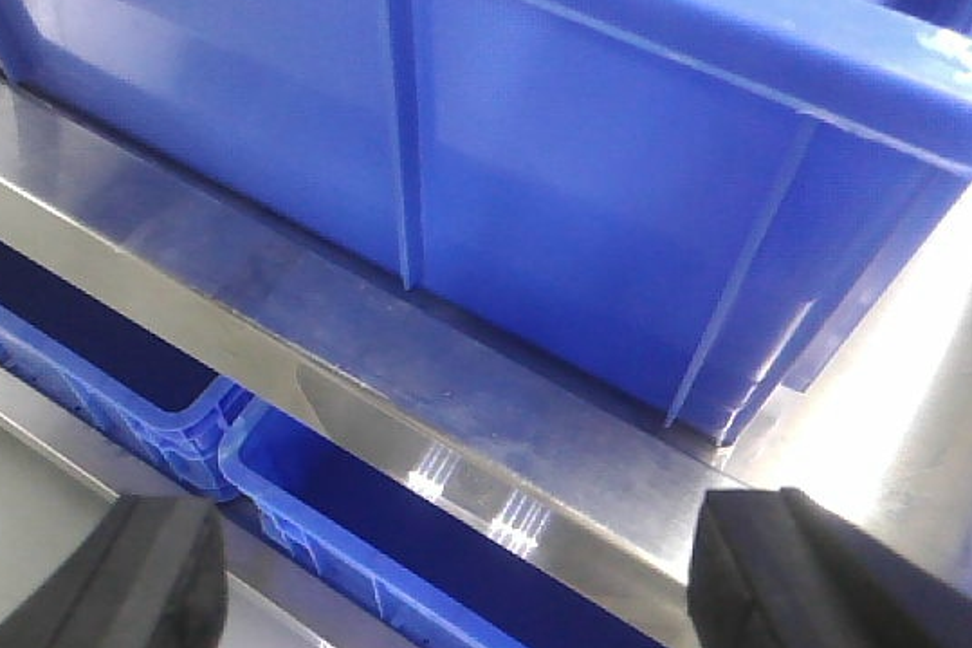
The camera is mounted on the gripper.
- Report the depth value at the blue bin at 653,139.
Options: 20.9 cm | 53.0 cm | 33.2 cm
- 20.9 cm
- Figure out if the end effector must move up or down in its own image frame to point at the blue bin at 653,139.
Options: up | down
- up
- Looking at the image, how far left or right of the fingertips is the blue bin at 653,139?
Options: right by 4.4 cm | left by 4.4 cm
- right by 4.4 cm
